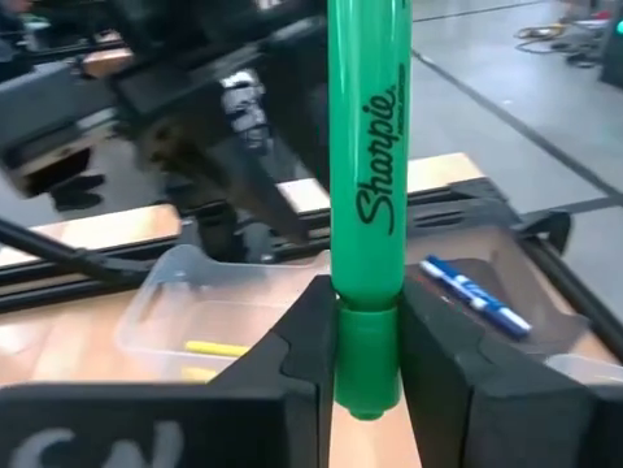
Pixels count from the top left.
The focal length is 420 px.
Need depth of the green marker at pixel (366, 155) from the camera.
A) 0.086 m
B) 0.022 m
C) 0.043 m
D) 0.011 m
A
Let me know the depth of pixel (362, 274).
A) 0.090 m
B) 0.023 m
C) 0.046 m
A
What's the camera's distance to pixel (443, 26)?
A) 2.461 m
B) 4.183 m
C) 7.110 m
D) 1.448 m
B
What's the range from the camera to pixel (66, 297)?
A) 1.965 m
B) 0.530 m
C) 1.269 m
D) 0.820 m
B
